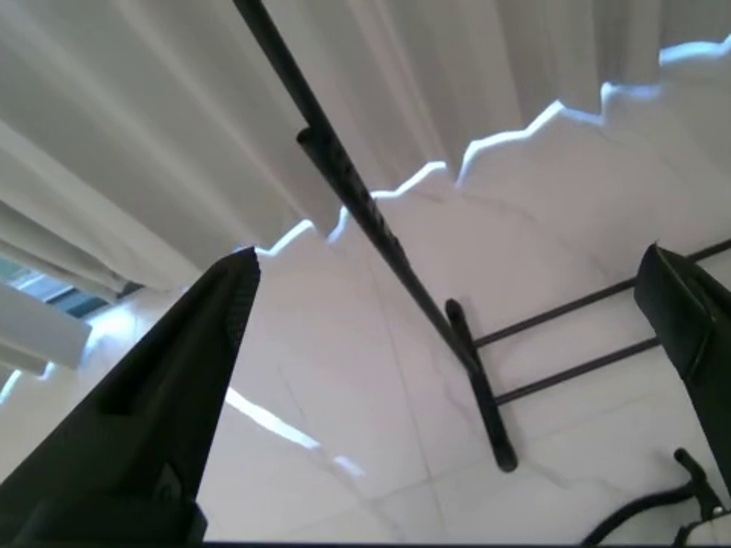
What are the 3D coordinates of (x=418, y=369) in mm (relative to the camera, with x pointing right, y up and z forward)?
(126, -224, 1156)

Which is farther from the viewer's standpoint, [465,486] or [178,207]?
[178,207]

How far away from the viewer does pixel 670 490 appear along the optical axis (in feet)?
2.707

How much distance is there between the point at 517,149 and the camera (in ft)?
4.512

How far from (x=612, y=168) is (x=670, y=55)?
402 mm

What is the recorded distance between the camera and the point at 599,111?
1.308 meters

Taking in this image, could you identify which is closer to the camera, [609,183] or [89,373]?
[609,183]

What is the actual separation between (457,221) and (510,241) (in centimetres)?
16.7

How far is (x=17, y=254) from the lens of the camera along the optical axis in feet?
4.651

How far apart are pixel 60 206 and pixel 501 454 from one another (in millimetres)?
1221

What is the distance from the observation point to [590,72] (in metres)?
1.227

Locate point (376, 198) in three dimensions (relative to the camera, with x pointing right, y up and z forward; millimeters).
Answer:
(39, 225, 1487)

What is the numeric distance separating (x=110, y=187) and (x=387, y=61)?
0.749 meters

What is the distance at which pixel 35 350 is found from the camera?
1.543 m

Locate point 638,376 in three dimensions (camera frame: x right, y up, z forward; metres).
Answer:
(0.548, -0.206, 0.942)

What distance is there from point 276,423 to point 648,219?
3.342 ft

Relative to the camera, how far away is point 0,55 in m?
1.022

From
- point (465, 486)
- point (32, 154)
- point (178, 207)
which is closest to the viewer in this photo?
point (465, 486)

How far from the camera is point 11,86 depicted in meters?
1.064

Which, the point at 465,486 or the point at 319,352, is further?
the point at 319,352

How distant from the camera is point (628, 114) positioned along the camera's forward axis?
1.281 meters

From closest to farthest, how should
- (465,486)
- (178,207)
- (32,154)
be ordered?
1. (465,486)
2. (32,154)
3. (178,207)

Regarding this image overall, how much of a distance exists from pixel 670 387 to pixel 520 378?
0.291m
